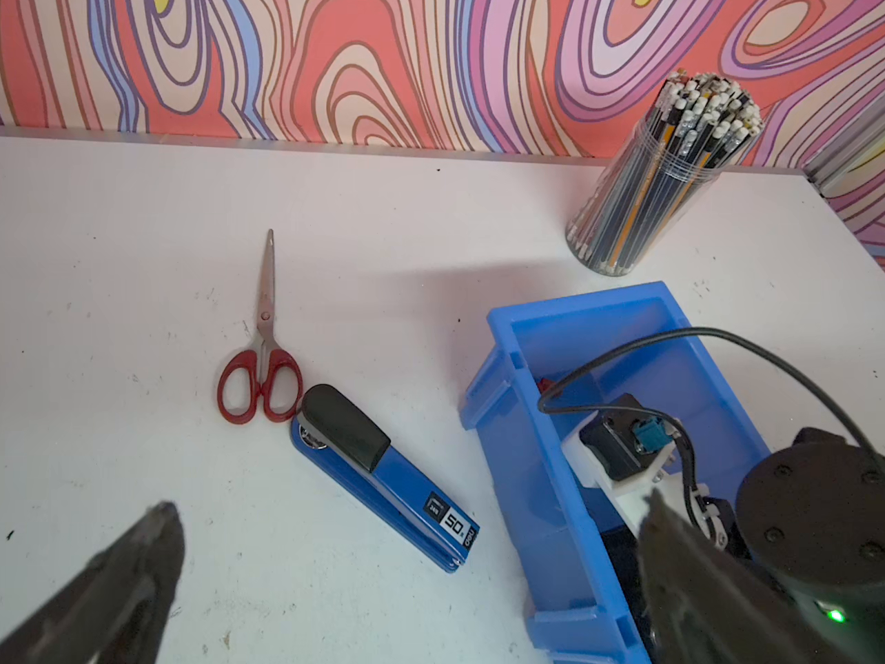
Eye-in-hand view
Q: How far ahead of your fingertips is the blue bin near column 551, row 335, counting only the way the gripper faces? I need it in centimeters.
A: Close to 23.0 centimeters.
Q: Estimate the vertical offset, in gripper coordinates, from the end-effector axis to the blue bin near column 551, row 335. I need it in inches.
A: The gripper should go 4.5 inches down.
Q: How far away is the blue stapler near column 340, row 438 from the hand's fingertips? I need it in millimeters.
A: Something like 216 millimeters.
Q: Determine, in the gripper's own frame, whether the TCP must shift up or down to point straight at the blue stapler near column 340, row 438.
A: The gripper should go down.
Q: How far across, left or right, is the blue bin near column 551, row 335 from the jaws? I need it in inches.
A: My estimate is 4.4 inches to the right.
